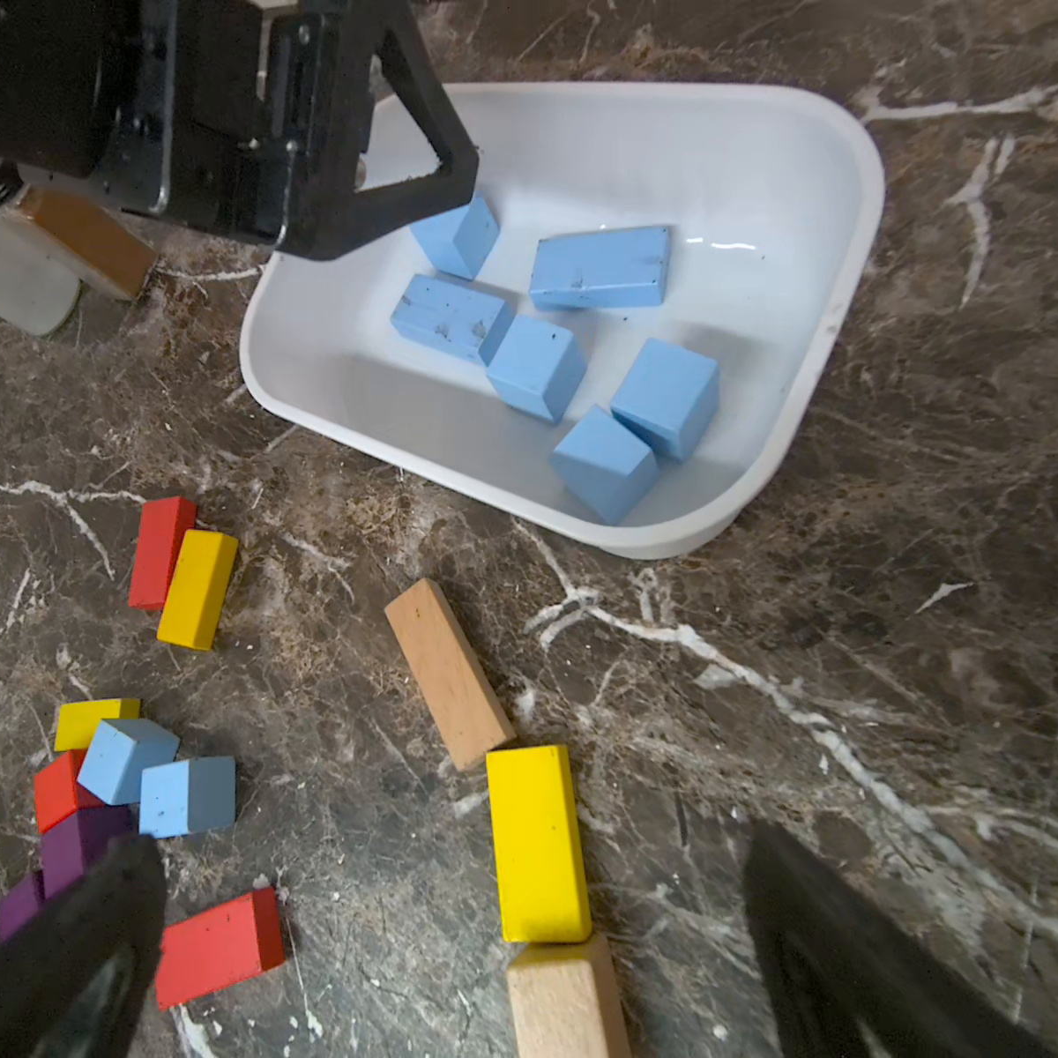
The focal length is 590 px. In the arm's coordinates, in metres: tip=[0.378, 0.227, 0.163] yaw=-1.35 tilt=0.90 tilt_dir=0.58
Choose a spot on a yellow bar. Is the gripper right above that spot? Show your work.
Yellow bar: pixel (535, 843)
Spot straight below the gripper: (614, 807)
Gap right in the image ≈ -0.027 m
Gap up in the image ≈ -0.011 m
Image right, in the arm's axes = (cos(yaw), sin(yaw)) = (cos(-1.35), sin(-1.35)) = (0.219, -0.976)
Image up, in the arm's axes = (-sin(yaw), cos(yaw)) = (0.976, 0.219)
Move = gap right * image right + gap up * image up = -0.027 * (0.219, -0.976) + (-0.011) * (0.976, 0.219) = (-0.017, 0.024) m
Goal = tip + move = (0.378, 0.227) + (-0.017, 0.024) = (0.361, 0.251) m
Distance to move = sqrt((-0.017)^2 + 0.024^2) = 0.029 m
Lined up (within 0.02 m)? 0.029 >= 0.02, so no
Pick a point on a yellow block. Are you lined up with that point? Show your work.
Yellow block: pixel (85, 719)
Spot straight below the gripper: (614, 807)
Gap right in the image ≈ -0.286 m
Gap up in the image ≈ 0.033 m
Image right, in the arm's axes = (cos(yaw), sin(yaw)) = (cos(-1.35), sin(-1.35)) = (0.219, -0.976)
Image up, in the arm's axes = (-sin(yaw), cos(yaw)) = (0.976, 0.219)
Move = gap right * image right + gap up * image up = -0.286 * (0.219, -0.976) + 0.033 * (0.976, 0.219) = (-0.030, 0.286) m
Goal = tip + move = (0.378, 0.227) + (-0.030, 0.286) = (0.348, 0.513) m
Distance to move = sqrt((-0.030)^2 + 0.286^2) = 0.288 m
Lined up (within 0.02 m)? 0.288 >= 0.02, so no
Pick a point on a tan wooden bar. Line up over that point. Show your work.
Tan wooden bar: pixel (447, 673)
Spot straight below the gripper: (614, 807)
Gap right in the image ≈ -0.062 m
Gap up in the image ≈ 0.048 m
Image right, in the arm's axes = (cos(yaw), sin(yaw)) = (cos(-1.35), sin(-1.35)) = (0.219, -0.976)
Image up, in the arm's axes = (-sin(yaw), cos(yaw)) = (0.976, 0.219)
Move = gap right * image right + gap up * image up = -0.062 * (0.219, -0.976) + 0.048 * (0.976, 0.219) = (0.033, 0.071) m
Goal = tip + move = (0.378, 0.227) + (0.033, 0.071) = (0.411, 0.298) m
Distance to move = sqrt(0.033^2 + 0.071^2) = 0.078 m
Already lined up (within 0.02 m)? 0.078 >= 0.02, so no
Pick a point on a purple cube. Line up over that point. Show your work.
Purple cube: pixel (81, 843)
Spot straight below the gripper: (614, 807)
Gap right in the image ≈ -0.253 m
Gap up in the image ≈ -0.022 m
Image right, in the arm's axes = (cos(yaw), sin(yaw)) = (cos(-1.35), sin(-1.35)) = (0.219, -0.976)
Image up, in the arm's axes = (-sin(yaw), cos(yaw)) = (0.976, 0.219)
Move = gap right * image right + gap up * image up = -0.253 * (0.219, -0.976) + (-0.022) * (0.976, 0.219) = (-0.077, 0.242) m
Goal = tip + move = (0.378, 0.227) + (-0.077, 0.242) = (0.301, 0.469) m
Distance to move = sqrt((-0.077)^2 + 0.242^2) = 0.254 m
Already lined up (within 0.02 m)? 0.254 >= 0.02, so no
